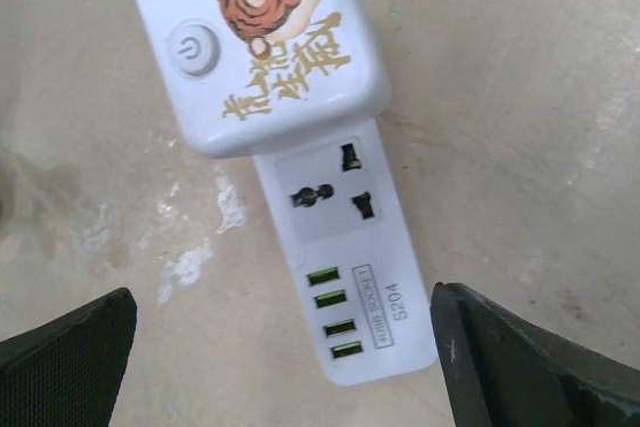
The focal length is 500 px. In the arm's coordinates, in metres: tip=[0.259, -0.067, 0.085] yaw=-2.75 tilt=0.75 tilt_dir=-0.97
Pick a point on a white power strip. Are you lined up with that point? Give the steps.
White power strip: at (260, 36)
Spot straight below the gripper: (317, 261)
Gap right in the picture ≈ -0.005 m
Gap up in the picture ≈ 0.070 m
Picture right, in the arm's axes = (cos(yaw), sin(yaw)) = (cos(-2.75), sin(-2.75)) = (-0.924, -0.382)
Picture up, in the arm's axes = (-sin(yaw), cos(yaw)) = (0.382, -0.924)
Move = gap right * picture right + gap up * picture up = -0.005 * (-0.924, -0.382) + 0.070 * (0.382, -0.924) = (0.031, -0.063) m
Target = tip + move = (0.259, -0.067) + (0.031, -0.063) = (0.290, -0.130) m
Length of the move = sqrt(0.031^2 + (-0.063)^2) = 0.070 m
Lined up (within 0.02 m)? 0.070 >= 0.02, so no
